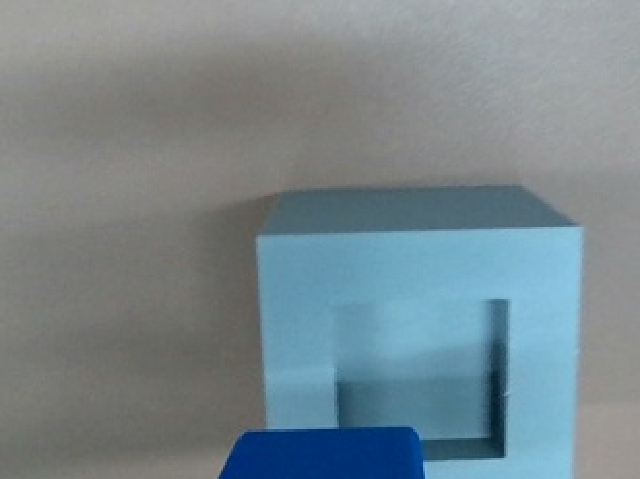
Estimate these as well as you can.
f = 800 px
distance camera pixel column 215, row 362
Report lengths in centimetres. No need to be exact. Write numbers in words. Thirty-two centimetres
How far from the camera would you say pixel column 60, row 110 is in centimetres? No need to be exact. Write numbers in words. Thirty centimetres
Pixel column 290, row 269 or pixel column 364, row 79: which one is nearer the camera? Pixel column 290, row 269
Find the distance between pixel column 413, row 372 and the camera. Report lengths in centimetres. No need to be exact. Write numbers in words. Twenty-four centimetres
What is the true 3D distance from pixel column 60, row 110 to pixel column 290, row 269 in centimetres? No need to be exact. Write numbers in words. Thirteen centimetres
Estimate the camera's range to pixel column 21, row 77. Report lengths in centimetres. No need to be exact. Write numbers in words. Thirty centimetres
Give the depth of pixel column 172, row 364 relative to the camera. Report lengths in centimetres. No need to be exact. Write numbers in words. Thirty-two centimetres
